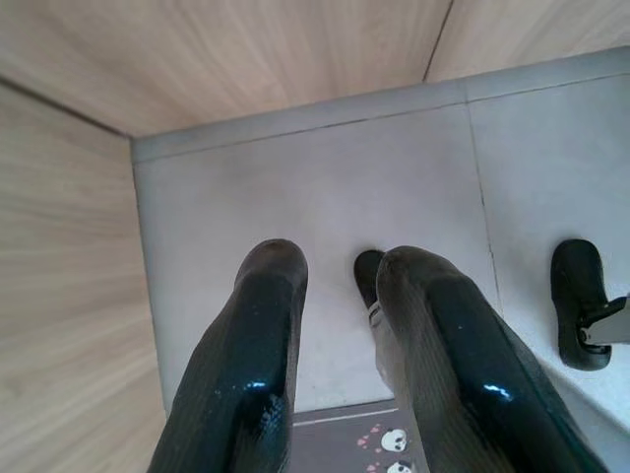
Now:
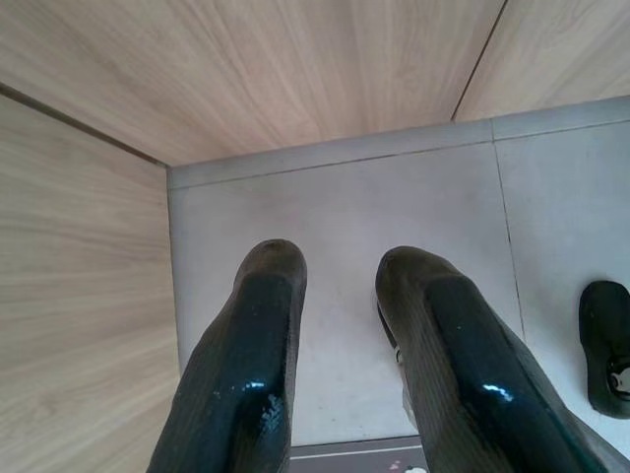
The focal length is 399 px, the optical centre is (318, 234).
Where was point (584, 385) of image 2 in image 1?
[555, 341]
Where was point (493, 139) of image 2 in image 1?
[466, 100]
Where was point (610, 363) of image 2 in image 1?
[580, 318]
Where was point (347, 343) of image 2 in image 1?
[325, 312]
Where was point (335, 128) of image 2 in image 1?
[304, 92]
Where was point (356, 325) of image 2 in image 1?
[333, 294]
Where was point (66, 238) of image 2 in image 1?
[20, 214]
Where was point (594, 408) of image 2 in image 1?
[564, 362]
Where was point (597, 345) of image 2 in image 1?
[567, 302]
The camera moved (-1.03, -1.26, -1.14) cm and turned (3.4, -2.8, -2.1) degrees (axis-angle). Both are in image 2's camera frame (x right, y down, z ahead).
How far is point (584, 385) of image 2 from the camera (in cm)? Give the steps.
Same point in image 1: (555, 341)
Lens distortion: small
Corrected for the turn = (555, 341) rotated by (-3.4, 2.8, 2.1) degrees = (582, 380)
Parallax in y = 380 - 385 = -5 px, too small to triangulate
Depth ≈ 59.2 cm
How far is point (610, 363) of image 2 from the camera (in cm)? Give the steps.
Same point in image 1: (580, 318)
Lens distortion: small
Corrected for the turn = (580, 318) rotated by (-3.4, 2.8, 2.1) degrees = (609, 357)
Parallax in y = 357 - 363 = -6 px, too small to triangulate
Depth ≈ 57.4 cm
